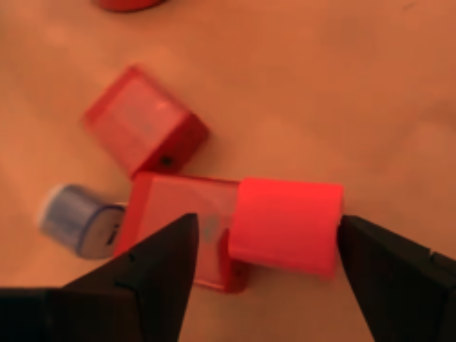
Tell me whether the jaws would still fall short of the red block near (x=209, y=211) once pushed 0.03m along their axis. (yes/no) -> no
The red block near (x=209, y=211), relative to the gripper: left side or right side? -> left
